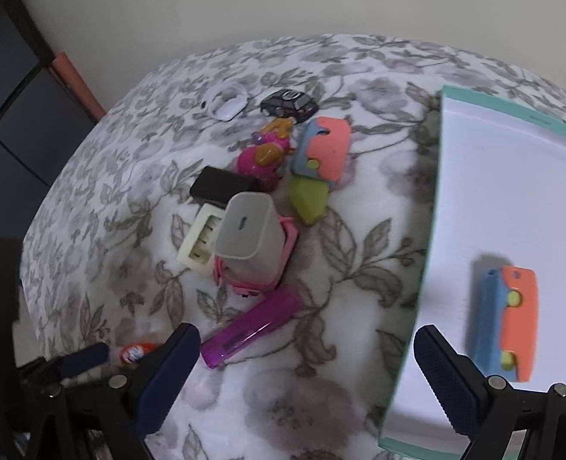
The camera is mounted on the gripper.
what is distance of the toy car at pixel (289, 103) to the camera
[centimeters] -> 25.1
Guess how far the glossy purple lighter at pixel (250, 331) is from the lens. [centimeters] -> 16.3
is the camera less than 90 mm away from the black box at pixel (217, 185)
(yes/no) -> no
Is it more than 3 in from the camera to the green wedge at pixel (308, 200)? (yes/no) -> yes
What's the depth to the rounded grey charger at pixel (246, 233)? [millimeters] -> 141
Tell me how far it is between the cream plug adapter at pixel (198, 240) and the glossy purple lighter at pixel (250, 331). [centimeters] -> 7.7
